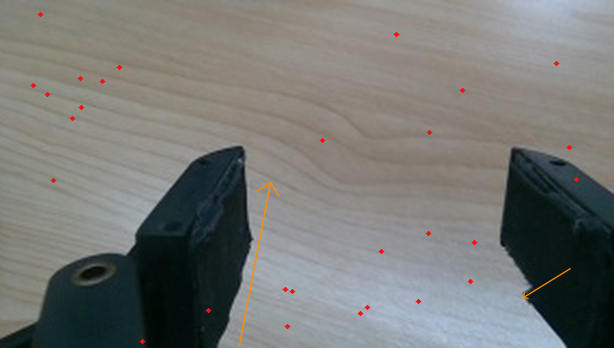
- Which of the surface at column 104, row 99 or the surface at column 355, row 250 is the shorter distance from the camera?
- the surface at column 355, row 250
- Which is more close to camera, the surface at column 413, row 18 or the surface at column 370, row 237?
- the surface at column 370, row 237
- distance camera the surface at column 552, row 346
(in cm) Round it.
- 14 centimeters
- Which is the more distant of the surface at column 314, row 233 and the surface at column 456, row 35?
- the surface at column 456, row 35
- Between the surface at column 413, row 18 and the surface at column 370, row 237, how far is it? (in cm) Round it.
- 13 centimeters
